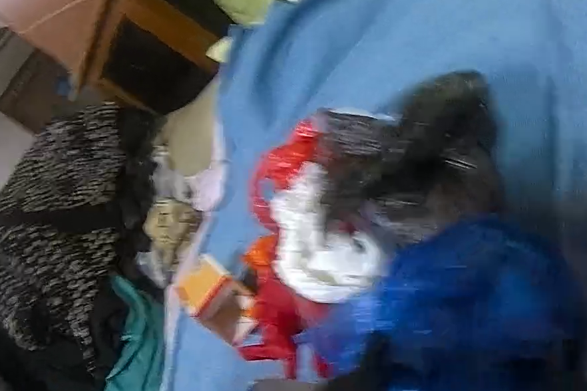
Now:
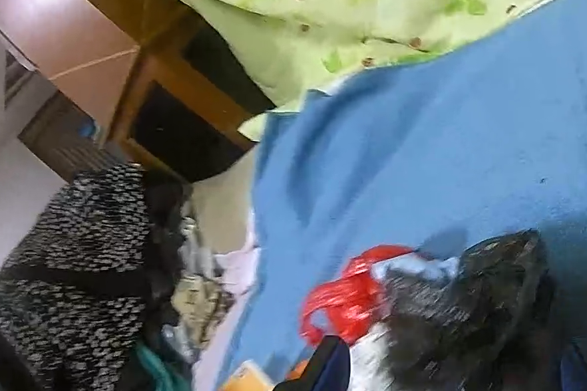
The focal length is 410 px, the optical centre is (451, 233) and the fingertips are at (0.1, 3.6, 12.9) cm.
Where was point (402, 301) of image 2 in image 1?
[339, 142]
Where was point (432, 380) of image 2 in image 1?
[367, 222]
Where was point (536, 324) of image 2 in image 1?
[474, 150]
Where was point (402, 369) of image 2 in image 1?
[336, 211]
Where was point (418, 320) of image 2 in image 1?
[356, 159]
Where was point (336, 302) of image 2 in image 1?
[280, 167]
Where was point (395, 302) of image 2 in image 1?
[333, 146]
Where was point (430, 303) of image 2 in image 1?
[368, 140]
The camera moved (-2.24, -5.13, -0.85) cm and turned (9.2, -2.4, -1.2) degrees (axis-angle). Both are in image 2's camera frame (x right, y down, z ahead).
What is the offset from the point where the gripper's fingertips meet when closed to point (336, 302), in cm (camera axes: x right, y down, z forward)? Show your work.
In image 1: (280, 167)
Lens distortion: too large to triangulate
Depth by eye ≈ 27.3 cm
Right of the camera ≈ -8.0 cm
Down from the camera ≈ 4.8 cm
From the fingertips = (right, down, depth) - fingertips = (-8.0, 4.8, 27.3) - (0.1, 3.6, 12.9) = (-8.1, 1.2, 14.4) cm
If I closed now, would that point be between the fingertips? no
